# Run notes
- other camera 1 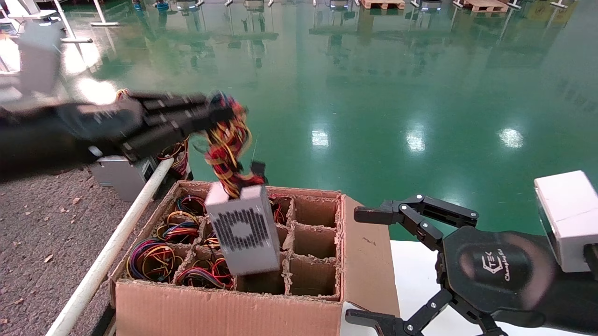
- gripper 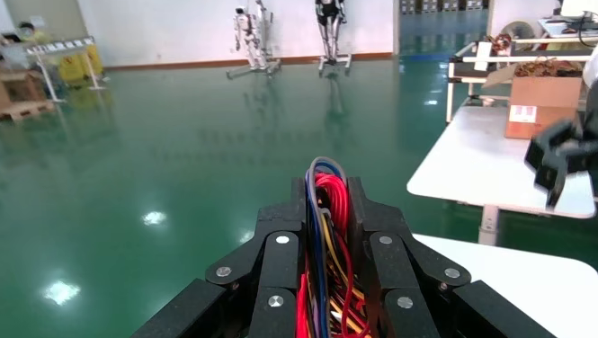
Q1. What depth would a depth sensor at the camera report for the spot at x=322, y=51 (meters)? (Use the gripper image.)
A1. It's 6.82 meters away.

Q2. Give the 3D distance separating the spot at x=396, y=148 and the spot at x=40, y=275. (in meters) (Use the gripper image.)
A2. About 2.80 meters.

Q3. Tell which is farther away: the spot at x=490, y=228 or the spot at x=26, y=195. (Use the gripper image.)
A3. That's the spot at x=26, y=195.

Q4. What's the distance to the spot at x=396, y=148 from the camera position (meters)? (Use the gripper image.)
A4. It's roughly 3.50 meters from the lens.

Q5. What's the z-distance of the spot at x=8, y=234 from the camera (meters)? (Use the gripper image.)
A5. Maybe 2.68 meters.

